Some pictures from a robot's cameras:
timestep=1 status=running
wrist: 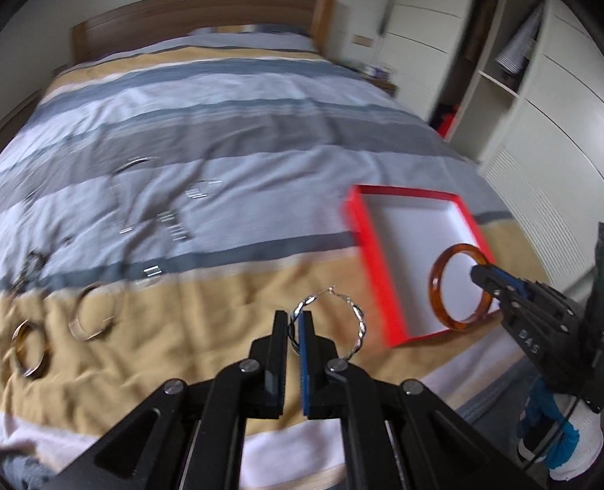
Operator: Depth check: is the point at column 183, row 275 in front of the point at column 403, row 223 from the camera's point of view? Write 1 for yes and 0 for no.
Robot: 1
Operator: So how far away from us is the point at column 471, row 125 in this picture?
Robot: 1166mm
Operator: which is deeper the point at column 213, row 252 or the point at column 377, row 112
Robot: The point at column 377, row 112
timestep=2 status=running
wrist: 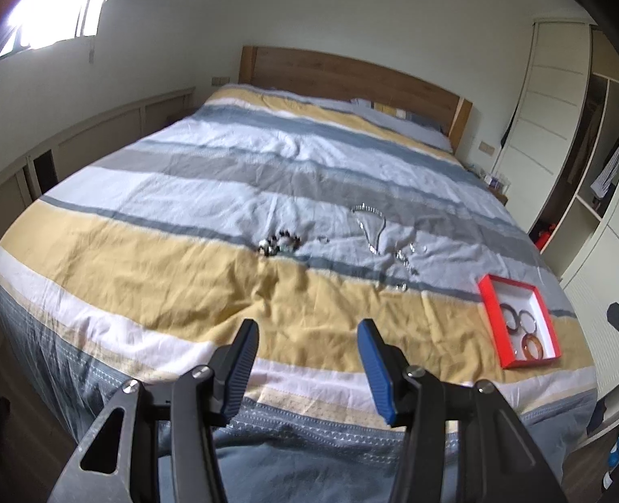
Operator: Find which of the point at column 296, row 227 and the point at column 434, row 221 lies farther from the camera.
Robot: The point at column 434, row 221
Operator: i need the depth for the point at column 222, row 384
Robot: 69mm
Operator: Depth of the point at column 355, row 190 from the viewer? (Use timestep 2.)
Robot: 645mm
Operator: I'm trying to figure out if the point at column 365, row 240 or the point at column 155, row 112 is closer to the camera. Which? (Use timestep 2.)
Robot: The point at column 365, row 240
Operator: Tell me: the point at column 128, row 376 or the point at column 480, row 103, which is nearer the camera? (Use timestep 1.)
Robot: The point at column 128, row 376
